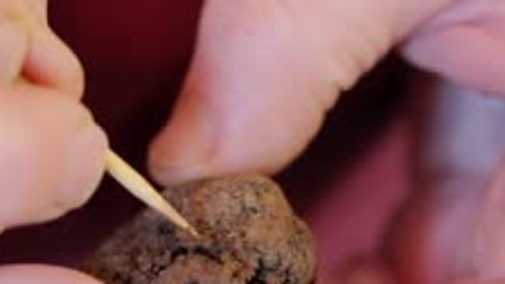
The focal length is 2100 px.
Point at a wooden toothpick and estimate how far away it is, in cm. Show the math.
Position in the image: (145, 190)
Edges: (109, 158), (197, 235)
Apparent size = sqrt((197 - 109)^2 + (235 - 158)^2) = 117 px
Real size: about 1.6 cm
Depth = focal length * real size / apparent size = 2100 * 1.6 / 117 = 28.7 cm
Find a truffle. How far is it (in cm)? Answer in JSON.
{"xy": [210, 278], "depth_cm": 30.1}
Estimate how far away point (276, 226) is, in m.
0.307
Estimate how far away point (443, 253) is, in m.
0.370
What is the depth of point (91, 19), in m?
0.367
